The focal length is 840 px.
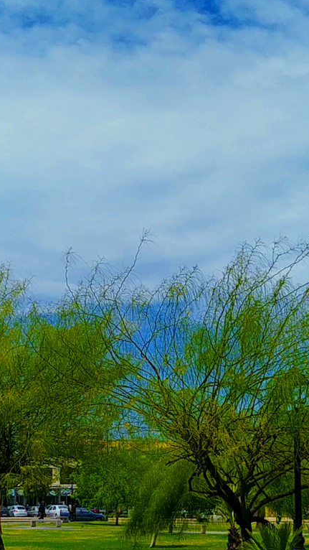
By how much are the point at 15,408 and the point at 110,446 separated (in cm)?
273

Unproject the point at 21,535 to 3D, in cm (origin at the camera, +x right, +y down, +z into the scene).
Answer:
(-711, 1394, 4353)

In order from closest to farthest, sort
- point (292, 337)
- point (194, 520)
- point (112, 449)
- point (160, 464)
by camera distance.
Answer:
point (292, 337) → point (112, 449) → point (160, 464) → point (194, 520)

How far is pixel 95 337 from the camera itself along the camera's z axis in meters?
15.8

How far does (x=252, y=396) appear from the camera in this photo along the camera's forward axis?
15.4 metres

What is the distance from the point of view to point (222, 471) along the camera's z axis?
16432mm

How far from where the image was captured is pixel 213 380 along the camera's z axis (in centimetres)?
1549

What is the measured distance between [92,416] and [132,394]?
5.99ft

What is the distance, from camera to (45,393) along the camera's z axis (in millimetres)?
16824

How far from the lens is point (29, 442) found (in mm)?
17026

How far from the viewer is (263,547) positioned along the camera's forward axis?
10072 millimetres

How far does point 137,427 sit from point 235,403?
2.42 m

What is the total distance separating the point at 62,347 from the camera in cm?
1619

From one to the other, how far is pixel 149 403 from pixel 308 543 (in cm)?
2684

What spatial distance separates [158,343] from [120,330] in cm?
75

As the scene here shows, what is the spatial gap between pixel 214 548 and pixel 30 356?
70.3 ft

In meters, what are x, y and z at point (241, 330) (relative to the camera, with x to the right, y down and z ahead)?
(1.59, 1.04, 15.29)

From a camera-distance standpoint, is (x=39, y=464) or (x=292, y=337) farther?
(x=39, y=464)

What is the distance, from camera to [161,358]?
15.5m

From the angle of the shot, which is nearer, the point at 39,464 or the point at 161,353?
the point at 161,353

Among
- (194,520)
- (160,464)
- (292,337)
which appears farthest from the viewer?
(194,520)

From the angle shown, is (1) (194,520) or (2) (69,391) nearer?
(2) (69,391)

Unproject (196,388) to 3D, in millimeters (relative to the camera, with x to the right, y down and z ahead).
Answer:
(786, 2123, 15482)
